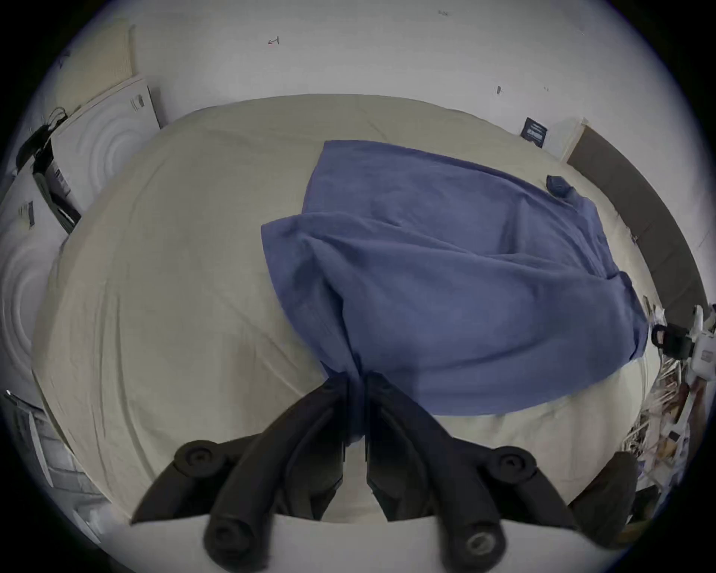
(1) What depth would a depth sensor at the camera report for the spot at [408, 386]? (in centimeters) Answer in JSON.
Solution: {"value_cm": 11.7}
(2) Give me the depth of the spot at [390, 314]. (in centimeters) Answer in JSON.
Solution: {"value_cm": 13.1}
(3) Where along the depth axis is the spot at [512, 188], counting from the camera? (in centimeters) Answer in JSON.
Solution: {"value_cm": 23.6}
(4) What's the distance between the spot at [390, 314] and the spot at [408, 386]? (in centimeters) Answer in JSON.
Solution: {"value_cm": 4.6}
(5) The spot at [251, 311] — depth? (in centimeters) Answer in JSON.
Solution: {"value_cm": 13.6}
